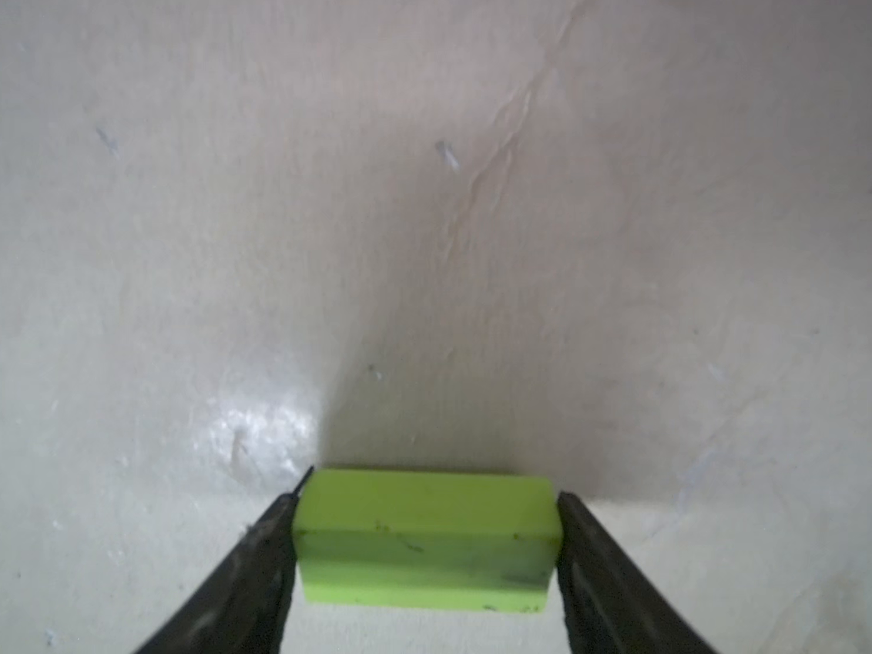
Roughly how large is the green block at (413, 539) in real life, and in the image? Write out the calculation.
True size ≈ 5.8 cm
Edge pixels: (294, 534), (559, 546)
Size in pixels = √((559 - 294)² + (546 - 534)²) = 265 px
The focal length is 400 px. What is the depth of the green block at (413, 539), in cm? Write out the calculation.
Distance from the camera = focal length · true size / size in pixels = 400 · 5.8 / 265 = 8.8 cm
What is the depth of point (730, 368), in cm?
10.3
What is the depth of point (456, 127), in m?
0.090
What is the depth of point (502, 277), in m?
0.098
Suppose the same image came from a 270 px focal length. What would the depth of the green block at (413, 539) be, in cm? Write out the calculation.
Distance from the camera = focal length · true size / size in pixels = 270 · 5.8 / 265 = 5.9 cm
